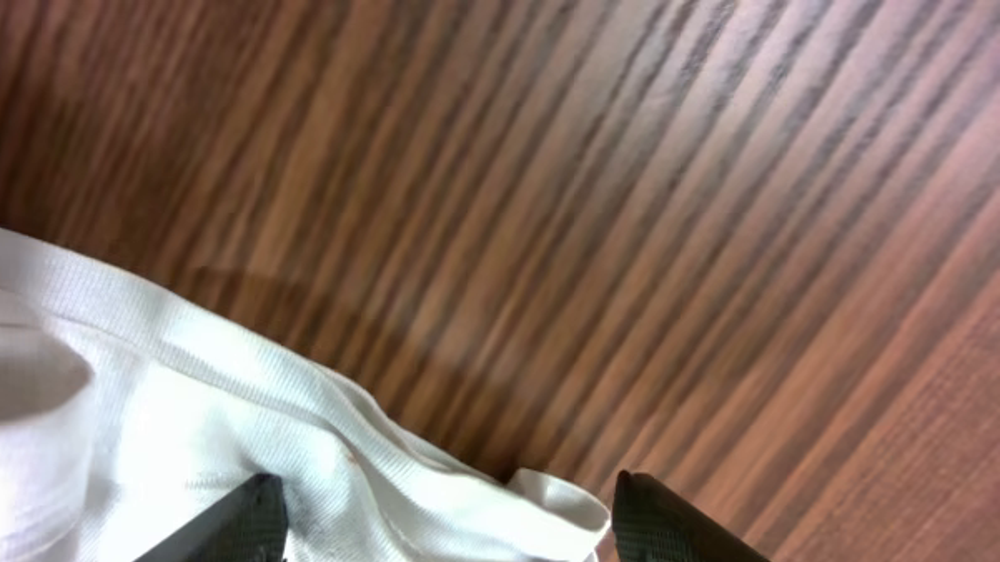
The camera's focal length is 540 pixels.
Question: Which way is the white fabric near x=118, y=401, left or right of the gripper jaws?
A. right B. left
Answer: B

